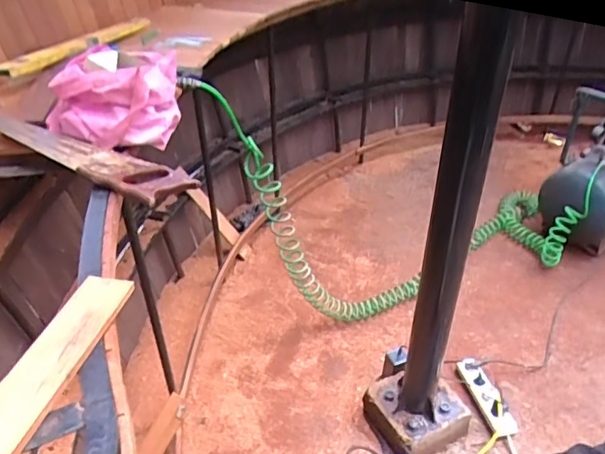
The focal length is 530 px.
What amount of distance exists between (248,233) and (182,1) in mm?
925

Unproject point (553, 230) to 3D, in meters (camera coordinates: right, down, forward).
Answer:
(0.912, 0.014, 1.914)

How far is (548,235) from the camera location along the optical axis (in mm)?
1936

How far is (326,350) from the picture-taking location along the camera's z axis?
1665mm

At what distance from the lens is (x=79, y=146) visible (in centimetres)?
96.2

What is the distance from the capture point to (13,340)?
116.4 centimetres

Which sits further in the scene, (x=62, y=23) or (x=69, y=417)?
(x=62, y=23)

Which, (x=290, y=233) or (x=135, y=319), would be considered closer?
(x=290, y=233)

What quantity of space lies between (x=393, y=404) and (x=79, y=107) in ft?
3.36

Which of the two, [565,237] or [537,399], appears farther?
[565,237]

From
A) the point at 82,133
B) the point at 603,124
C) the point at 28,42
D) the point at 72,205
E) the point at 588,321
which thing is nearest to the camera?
the point at 82,133

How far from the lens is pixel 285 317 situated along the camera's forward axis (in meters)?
1.79

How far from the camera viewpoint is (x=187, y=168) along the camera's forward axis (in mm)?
1996

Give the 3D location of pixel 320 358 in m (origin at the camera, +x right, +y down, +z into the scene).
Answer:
(0.056, 0.410, 1.642)

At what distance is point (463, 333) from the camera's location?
173.2 cm

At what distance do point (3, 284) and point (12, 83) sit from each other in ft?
1.43

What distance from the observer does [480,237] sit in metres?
2.18

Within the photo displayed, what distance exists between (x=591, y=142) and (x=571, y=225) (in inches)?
15.24

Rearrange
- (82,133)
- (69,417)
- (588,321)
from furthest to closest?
(588,321)
(82,133)
(69,417)

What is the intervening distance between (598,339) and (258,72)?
1667 mm

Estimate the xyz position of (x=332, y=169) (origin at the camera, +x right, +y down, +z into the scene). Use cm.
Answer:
(15.2, -29.2, 265.9)

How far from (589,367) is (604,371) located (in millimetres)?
43

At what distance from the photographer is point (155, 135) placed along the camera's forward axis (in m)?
0.97
